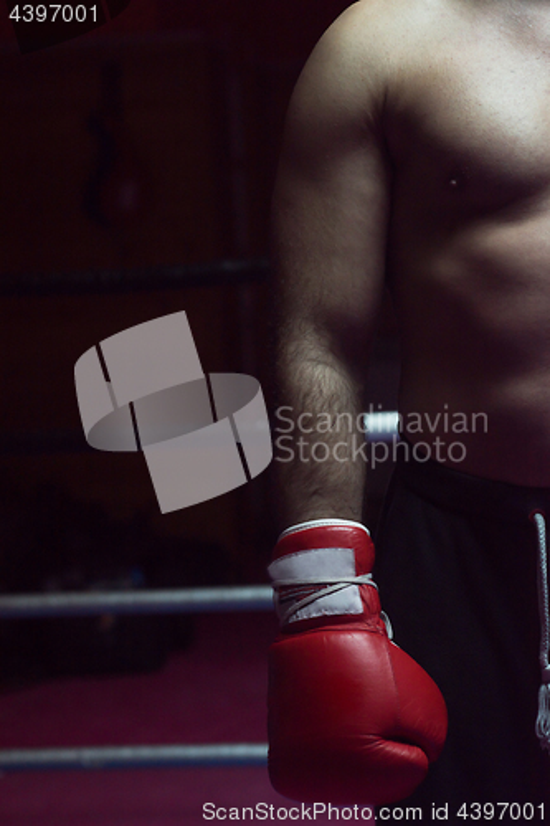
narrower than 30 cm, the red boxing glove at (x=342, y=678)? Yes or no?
Yes
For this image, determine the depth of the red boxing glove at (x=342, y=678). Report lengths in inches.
~48.0 in
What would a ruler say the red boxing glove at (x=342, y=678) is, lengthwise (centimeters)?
~29.0 cm
